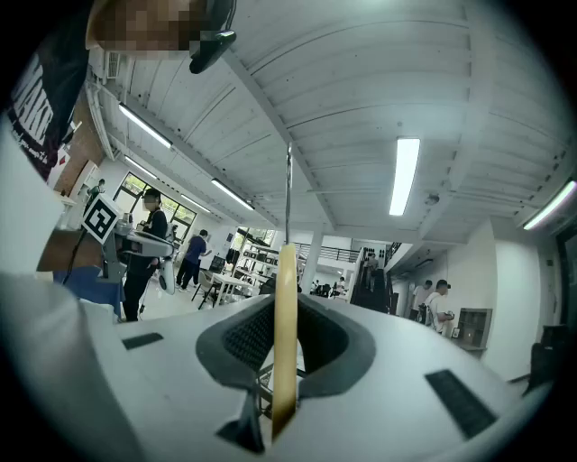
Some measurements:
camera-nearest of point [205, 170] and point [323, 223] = point [205, 170]
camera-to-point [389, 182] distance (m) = 1.63
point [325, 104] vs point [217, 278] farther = point [217, 278]
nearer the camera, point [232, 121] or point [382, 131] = point [382, 131]
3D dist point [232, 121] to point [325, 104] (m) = 1.23
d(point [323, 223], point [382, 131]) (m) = 2.69
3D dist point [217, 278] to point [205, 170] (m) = 2.44
